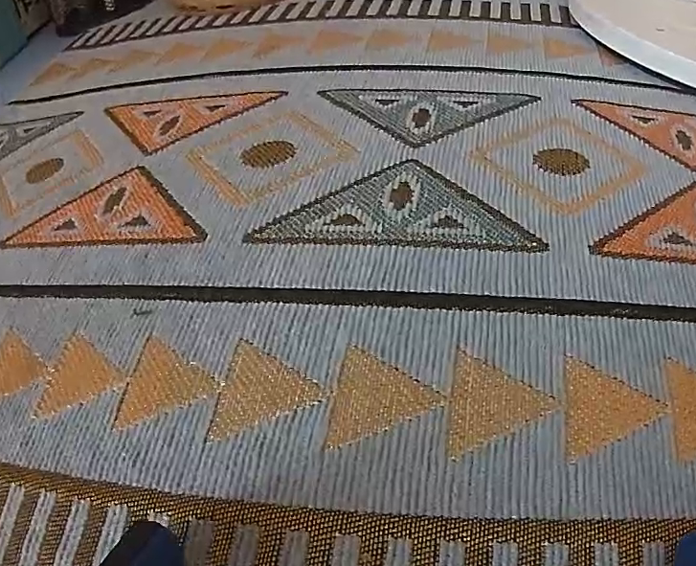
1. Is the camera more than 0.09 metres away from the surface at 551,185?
yep
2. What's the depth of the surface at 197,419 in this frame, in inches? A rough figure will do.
5
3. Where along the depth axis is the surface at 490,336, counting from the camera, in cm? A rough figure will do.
14
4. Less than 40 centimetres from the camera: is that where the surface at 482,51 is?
yep
